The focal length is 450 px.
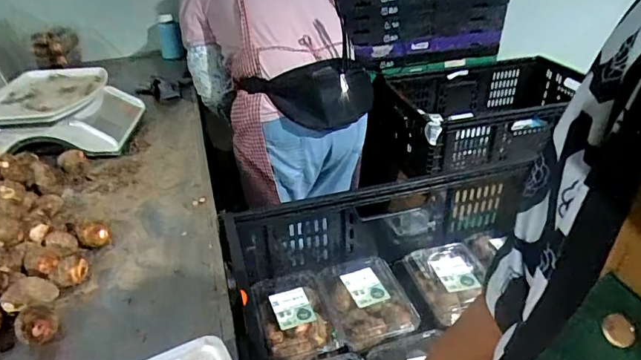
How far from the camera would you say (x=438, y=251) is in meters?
0.876

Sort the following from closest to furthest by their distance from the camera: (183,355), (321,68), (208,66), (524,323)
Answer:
(524,323)
(183,355)
(321,68)
(208,66)

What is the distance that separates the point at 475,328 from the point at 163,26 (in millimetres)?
1294

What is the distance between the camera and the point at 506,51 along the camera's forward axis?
1.495 metres

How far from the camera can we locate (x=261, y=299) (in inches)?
31.88

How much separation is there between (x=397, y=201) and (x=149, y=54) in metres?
0.941

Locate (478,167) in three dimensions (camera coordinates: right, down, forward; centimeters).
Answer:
(43.2, -3.4, 125.8)

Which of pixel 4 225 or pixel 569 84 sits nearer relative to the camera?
pixel 4 225

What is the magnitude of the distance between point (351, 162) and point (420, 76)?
0.385m

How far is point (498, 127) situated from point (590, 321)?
1.074m

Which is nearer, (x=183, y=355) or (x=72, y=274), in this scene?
(x=183, y=355)

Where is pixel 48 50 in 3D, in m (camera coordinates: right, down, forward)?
(-0.779, -0.370, 1.270)

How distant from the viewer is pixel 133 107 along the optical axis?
1046 millimetres

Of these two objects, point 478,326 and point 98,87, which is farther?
point 98,87

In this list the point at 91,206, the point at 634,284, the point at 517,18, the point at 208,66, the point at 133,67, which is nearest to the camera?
the point at 634,284

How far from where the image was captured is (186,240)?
69.7 centimetres

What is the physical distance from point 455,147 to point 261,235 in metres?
0.647

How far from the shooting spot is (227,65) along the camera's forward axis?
3.543 feet

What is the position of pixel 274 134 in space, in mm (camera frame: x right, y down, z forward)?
(-104, -101, 1007)

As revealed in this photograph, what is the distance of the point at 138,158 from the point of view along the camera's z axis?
930 mm

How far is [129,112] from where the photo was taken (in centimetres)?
103.3

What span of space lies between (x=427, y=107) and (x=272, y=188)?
0.627 meters

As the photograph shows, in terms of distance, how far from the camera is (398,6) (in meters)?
1.282
